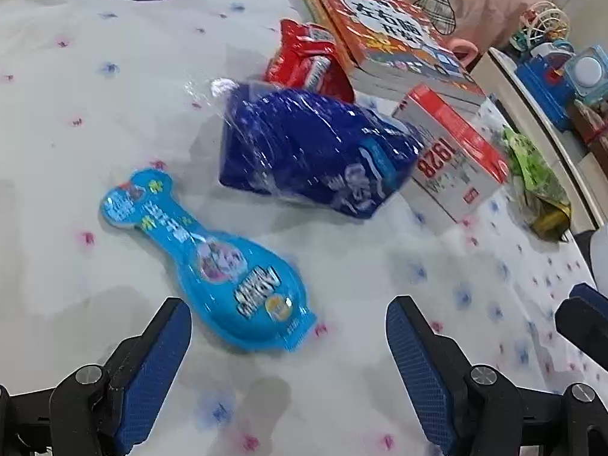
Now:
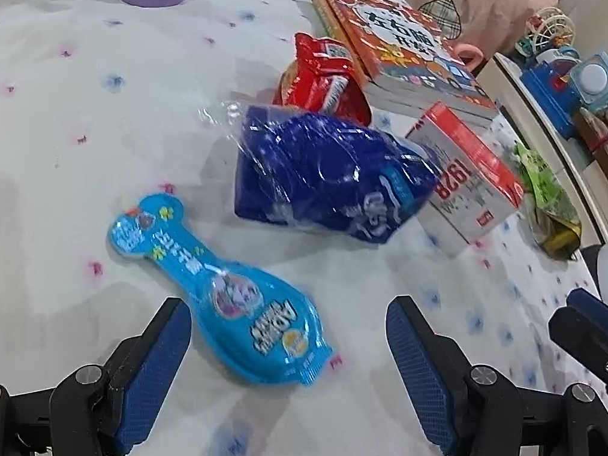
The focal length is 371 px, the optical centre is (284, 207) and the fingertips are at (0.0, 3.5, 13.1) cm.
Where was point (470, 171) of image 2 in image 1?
[454, 149]
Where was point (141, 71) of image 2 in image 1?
[135, 60]
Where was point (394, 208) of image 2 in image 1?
[376, 182]
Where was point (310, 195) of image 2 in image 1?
[291, 163]
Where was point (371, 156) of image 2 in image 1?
[351, 129]
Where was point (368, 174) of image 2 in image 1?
[349, 146]
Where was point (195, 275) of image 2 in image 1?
[182, 244]
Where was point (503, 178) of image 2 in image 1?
[488, 156]
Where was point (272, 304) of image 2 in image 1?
[256, 269]
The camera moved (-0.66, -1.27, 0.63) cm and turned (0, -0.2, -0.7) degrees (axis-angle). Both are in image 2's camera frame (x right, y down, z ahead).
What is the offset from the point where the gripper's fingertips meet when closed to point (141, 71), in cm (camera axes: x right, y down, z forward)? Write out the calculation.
Same point in image 1: (135, 60)
Lens distortion: too large to triangulate
Estimated depth: about 21.0 cm
Right of the camera: about -9.0 cm
Down from the camera: about -8.6 cm
Offset = (right, down, depth) - fingertips = (-9.0, -8.6, 21.0) - (0.0, 3.5, 13.1) = (-9.0, -12.1, 7.9) cm
If I closed now, would that point be between the fingertips? no
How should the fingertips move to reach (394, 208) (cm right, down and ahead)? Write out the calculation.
Same point in image 1: (376, 182)
Lens distortion: small
Without the rotation = (376, 182) rotated by (0, 0.2, 0.7) degrees = (378, 183)
Shift in y = 183 - 208 = -25 px
Pixels from centre = 183 - 207 = -24 px
Depth = (focal length * move down - pixels from centre * move ahead) / shift = (371 * (-1.27) - (-24) * 0.63) / (-25) = (-471.17 - (-15.12)) / (-25) = -456.05 / (-25) = 18.2 cm
Right of the camera: about 5.6 cm
Down from the camera: about 0.0 cm
Offset = (right, down, depth) - fingertips = (5.6, 0.0, 18.2) - (0.0, 3.5, 13.1) = (5.6, -3.5, 5.1) cm
If I closed now, would that point be between the fingertips? no
